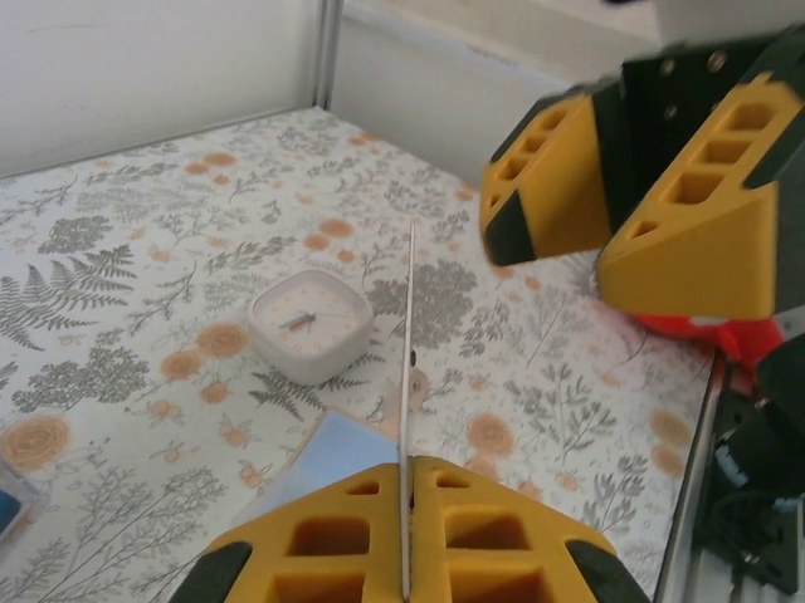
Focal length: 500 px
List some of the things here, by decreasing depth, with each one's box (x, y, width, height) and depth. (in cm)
white alarm clock: [247, 269, 127, 117]; 41.2 cm
light blue paper: [235, 412, 162, 113]; 36.5 cm

